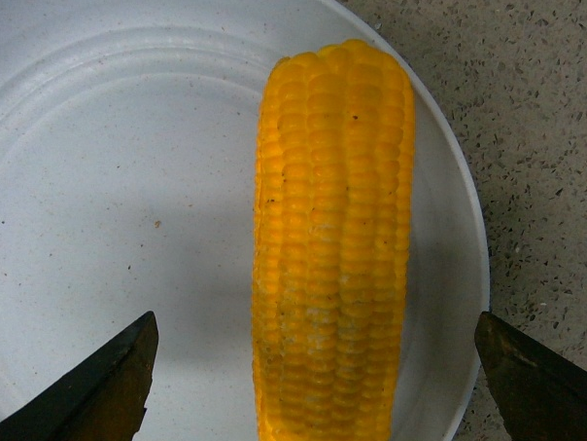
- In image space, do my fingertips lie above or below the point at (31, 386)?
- above
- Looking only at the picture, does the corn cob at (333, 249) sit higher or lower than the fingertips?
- higher
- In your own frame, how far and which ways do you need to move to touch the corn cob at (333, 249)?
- 7mm right; 15mm up; 10mm forward
